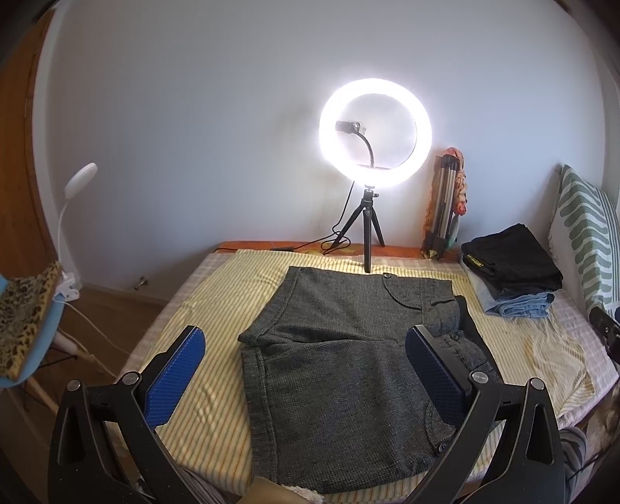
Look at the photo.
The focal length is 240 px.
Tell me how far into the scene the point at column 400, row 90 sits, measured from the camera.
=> 15 in.
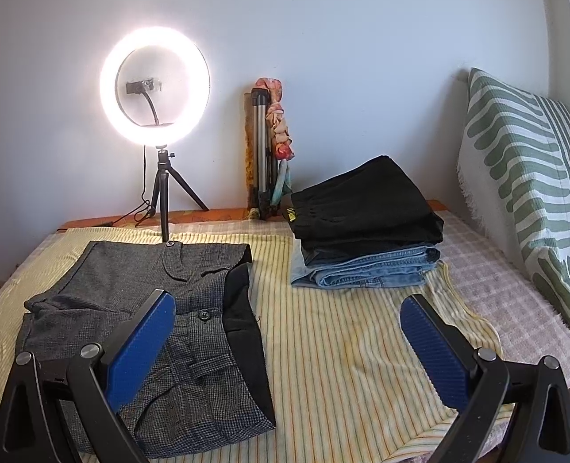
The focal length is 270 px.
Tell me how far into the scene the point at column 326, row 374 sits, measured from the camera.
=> 12 in.
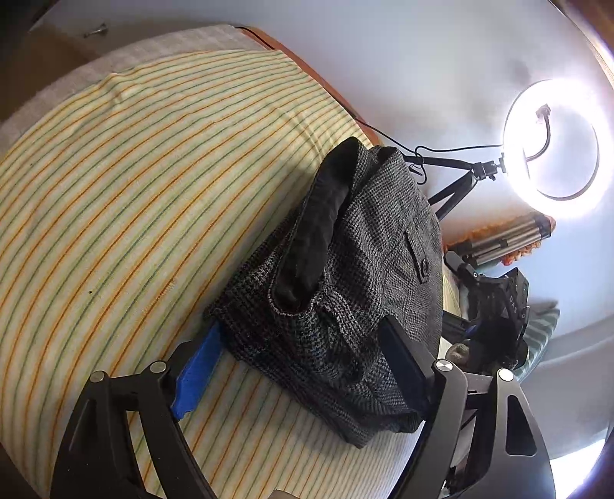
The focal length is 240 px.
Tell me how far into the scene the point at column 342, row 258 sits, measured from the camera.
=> 5 in.
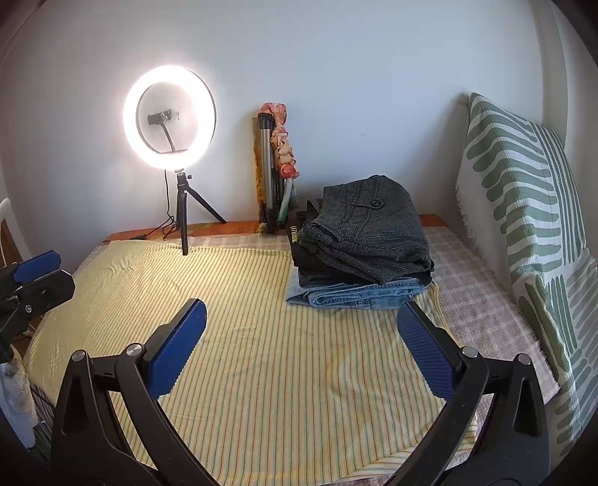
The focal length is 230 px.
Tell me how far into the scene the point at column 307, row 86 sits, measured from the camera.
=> 18 in.
